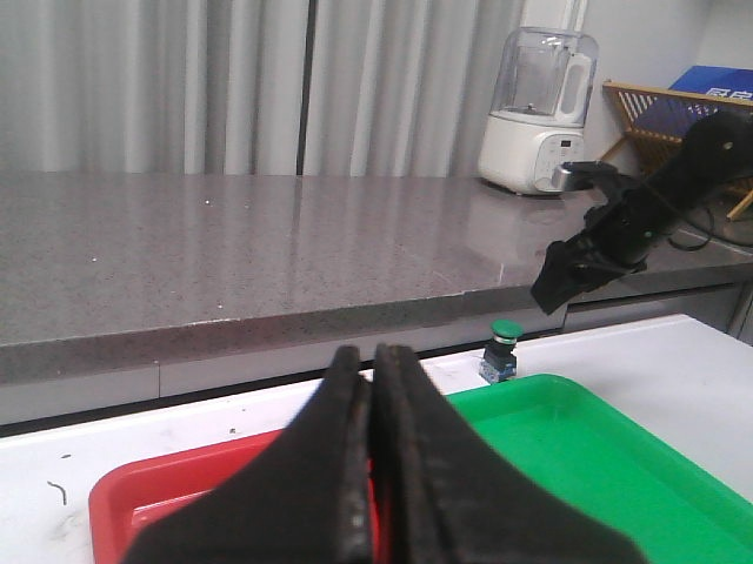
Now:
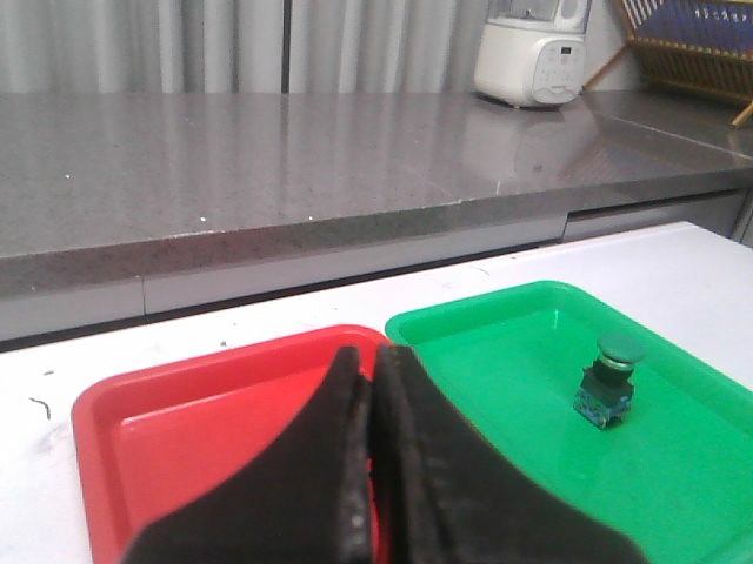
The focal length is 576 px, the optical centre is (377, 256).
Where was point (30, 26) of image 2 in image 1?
[65, 110]
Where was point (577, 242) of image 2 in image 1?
[576, 333]
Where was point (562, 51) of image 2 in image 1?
[562, 144]
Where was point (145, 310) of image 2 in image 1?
[159, 394]
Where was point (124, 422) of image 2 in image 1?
[136, 511]
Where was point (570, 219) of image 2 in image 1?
[569, 310]
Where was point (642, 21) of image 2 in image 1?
[639, 115]
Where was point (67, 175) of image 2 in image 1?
[94, 258]
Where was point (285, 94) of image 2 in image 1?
[299, 177]
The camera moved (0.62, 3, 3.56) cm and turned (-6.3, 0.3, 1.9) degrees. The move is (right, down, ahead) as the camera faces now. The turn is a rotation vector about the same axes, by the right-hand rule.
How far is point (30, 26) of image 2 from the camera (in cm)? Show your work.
Same point in image 1: (65, 110)
Lens distortion: small
Corrected for the turn = (65, 110) rotated by (6.3, -0.3, -1.9) degrees = (44, 51)
Parallax in y = 51 - 26 = 25 px
Pixels from centre = 51 - 256 = -205 px
Depth = (focal length * move down - pixels from centre * move ahead) / parallax = (576 * 3 - (-205) * 3.56) / 25 = (1728 - (-729.8)) / 25 = 2457.8 / 25 = 98.3 cm
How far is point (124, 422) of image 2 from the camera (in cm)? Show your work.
Same point in image 1: (136, 511)
Lens distortion: small
Corrected for the turn = (136, 511) rotated by (6.3, -0.3, -1.9) degrees = (150, 446)
Parallax in x = 150 - 124 = 26 px
Pixels from centre = 150 - 377 = -227 px
Depth = (focal length * move right - pixels from centre * move ahead) / parallax = (576 * 0.62 - (-227) * 3.56) / 26 = (357.12 - (-808.12)) / 26 = 1165.24 / 26 = 44.8 cm
